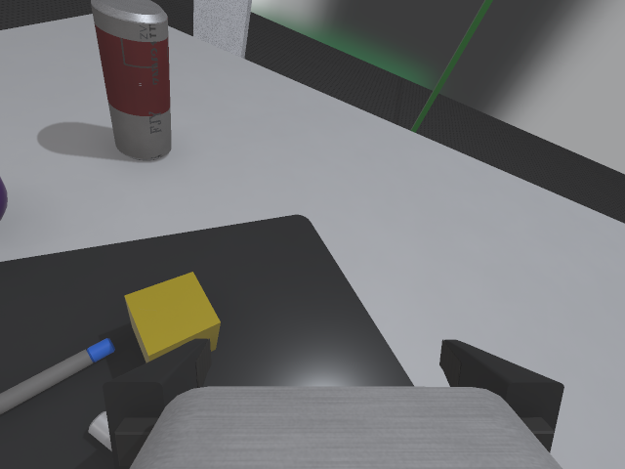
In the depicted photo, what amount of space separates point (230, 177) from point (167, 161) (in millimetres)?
67

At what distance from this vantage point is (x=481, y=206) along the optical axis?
47.1 cm

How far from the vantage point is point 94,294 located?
22.2 cm

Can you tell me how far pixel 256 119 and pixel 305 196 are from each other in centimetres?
16.3

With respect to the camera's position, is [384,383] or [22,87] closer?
[384,383]

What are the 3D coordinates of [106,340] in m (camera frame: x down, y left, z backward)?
(0.066, 0.129, -0.196)

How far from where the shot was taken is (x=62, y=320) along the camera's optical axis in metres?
0.205

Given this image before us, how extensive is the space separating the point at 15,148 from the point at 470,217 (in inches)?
20.50

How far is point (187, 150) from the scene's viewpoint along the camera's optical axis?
357 millimetres

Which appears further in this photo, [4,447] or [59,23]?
[59,23]

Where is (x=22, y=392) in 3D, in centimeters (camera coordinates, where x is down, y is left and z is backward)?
(8.5, 15.5, -16.8)

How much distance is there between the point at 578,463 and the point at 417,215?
26.9cm

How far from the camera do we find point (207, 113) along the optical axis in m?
0.420

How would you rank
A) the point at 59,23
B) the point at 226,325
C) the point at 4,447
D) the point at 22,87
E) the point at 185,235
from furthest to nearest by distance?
the point at 59,23 > the point at 22,87 > the point at 185,235 > the point at 226,325 > the point at 4,447

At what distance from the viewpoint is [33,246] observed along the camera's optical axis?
0.232 m

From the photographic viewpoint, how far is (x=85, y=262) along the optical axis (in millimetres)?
235

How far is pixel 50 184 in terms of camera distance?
0.273 m
